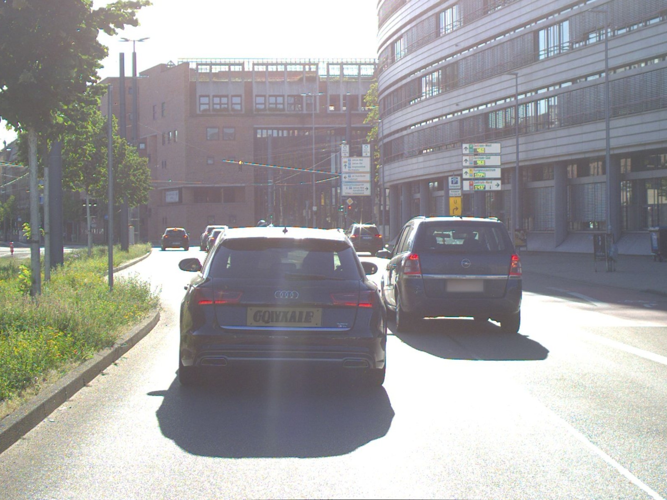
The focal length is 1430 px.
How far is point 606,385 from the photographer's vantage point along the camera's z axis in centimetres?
1415

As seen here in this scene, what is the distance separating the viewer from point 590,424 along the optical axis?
11369 mm

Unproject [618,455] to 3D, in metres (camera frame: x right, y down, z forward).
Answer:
(1.96, 1.41, 9.81)

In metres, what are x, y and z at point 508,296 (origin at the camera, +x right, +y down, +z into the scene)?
(2.33, 0.62, 18.97)

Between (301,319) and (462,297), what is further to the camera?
(462,297)

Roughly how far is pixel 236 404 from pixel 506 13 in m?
63.3

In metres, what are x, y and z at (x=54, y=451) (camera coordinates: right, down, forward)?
(-1.88, 1.35, 9.67)

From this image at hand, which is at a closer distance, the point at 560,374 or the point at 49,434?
the point at 49,434

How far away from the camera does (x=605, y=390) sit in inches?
535

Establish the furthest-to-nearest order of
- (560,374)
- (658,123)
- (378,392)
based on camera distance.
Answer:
1. (658,123)
2. (560,374)
3. (378,392)

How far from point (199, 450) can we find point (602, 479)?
2.76 metres

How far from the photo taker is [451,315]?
62.4ft

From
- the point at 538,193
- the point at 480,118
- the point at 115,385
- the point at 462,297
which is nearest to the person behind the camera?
the point at 115,385

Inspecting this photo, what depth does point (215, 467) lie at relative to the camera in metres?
9.10

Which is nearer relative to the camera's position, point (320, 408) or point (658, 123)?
point (320, 408)

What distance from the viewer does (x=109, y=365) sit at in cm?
1417

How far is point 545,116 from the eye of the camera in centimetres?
6801

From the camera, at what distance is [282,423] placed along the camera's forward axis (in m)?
11.1

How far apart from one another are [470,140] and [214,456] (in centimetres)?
7048

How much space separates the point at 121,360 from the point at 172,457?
17.7 ft

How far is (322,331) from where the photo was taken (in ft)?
38.2

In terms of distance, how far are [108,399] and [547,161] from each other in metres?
56.5

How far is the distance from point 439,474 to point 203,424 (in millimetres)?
2561
